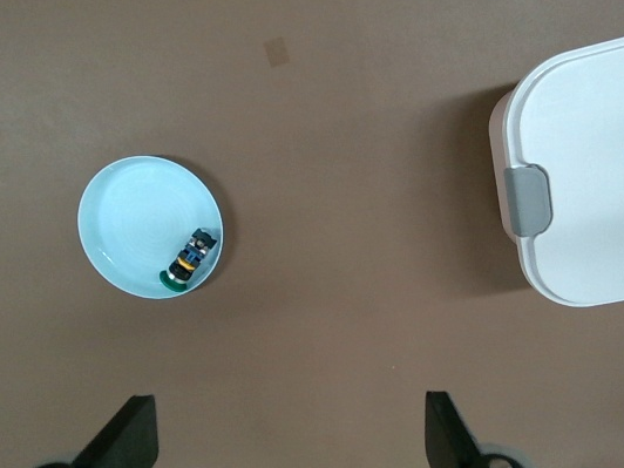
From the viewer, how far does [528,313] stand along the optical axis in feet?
1.942

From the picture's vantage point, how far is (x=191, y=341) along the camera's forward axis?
0.631 meters

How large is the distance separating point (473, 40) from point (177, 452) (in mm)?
688

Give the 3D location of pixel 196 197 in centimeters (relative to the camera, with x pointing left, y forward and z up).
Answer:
(14.5, 57.6, 4.6)

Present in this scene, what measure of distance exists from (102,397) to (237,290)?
265 millimetres

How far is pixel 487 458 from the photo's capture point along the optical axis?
0.353ft

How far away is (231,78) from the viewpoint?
541mm

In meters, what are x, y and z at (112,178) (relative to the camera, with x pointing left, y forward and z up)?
(0.253, 0.578, 0.070)

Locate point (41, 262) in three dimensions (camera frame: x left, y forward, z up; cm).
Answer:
(36.3, 61.5, -3.8)

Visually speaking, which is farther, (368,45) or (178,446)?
(178,446)

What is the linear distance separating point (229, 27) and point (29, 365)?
1.780ft

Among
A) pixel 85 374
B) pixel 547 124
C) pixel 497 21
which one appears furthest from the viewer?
pixel 85 374

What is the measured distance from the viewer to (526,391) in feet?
2.033

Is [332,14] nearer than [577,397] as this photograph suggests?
Yes

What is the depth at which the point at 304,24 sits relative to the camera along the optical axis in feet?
1.710

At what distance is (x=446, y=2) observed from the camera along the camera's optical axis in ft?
1.661

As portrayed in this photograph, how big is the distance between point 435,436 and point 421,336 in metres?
0.495

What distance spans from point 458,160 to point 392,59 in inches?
5.66

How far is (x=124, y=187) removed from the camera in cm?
58.1

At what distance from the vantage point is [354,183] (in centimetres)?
56.4

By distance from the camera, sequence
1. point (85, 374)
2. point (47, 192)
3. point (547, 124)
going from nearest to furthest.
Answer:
point (547, 124)
point (47, 192)
point (85, 374)

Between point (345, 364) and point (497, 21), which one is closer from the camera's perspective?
point (497, 21)

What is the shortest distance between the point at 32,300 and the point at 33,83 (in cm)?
28.9
